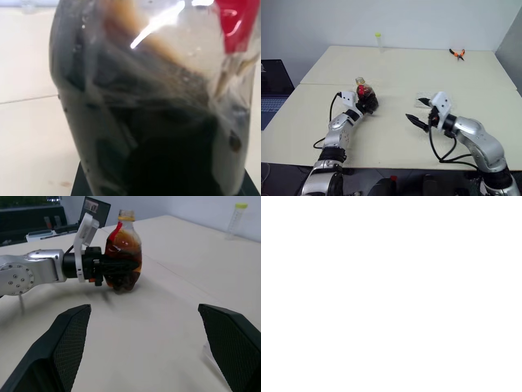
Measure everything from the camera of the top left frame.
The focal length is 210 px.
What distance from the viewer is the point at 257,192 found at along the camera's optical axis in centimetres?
6.7

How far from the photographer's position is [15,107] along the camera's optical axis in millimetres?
197

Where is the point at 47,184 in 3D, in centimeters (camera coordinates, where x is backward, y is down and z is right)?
(-13.6, 5.6, -5.4)

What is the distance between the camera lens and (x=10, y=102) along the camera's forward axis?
0.668 feet

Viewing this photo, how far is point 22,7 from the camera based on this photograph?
0.441 meters

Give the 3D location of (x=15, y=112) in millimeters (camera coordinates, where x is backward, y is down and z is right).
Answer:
(-191, 14, -105)

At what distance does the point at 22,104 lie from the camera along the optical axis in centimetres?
20.1

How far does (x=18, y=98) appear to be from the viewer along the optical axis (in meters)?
0.208

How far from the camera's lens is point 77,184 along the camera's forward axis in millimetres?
66

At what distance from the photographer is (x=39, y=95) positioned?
216 millimetres

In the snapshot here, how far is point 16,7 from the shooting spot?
446mm
